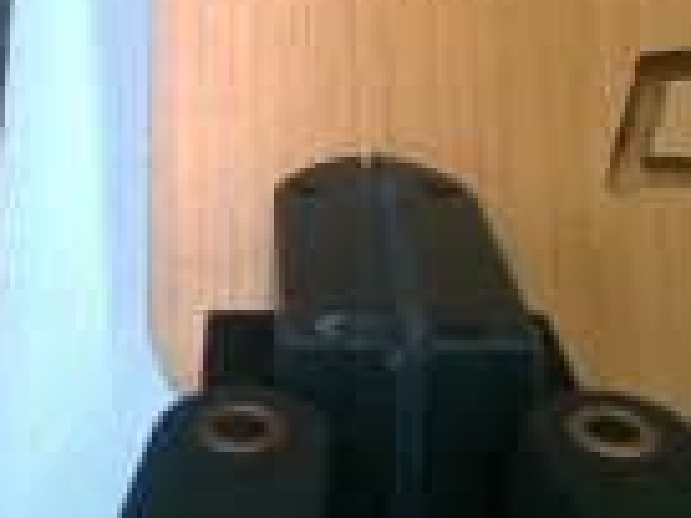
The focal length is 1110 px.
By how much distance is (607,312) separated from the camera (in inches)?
4.52

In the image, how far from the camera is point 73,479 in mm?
120

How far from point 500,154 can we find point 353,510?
0.165ft

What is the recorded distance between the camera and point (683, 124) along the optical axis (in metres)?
0.115

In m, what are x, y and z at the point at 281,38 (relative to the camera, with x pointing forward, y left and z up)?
(0.118, 0.007, 0.024)

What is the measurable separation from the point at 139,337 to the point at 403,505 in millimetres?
54

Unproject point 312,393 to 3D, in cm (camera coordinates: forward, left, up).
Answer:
(7.5, 0.2, -0.9)

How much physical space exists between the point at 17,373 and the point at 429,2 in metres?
0.061

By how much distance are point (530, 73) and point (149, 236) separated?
0.044 metres

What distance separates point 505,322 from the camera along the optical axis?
0.250ft

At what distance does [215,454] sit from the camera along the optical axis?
0.219ft

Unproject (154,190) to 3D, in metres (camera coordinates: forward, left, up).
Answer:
(0.118, 0.021, 0.007)

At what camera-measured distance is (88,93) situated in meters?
0.132

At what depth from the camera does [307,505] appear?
0.063m

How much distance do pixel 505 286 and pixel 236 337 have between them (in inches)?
0.87

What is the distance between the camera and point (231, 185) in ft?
0.385

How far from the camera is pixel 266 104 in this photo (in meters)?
0.118

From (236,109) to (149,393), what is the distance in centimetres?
3.3
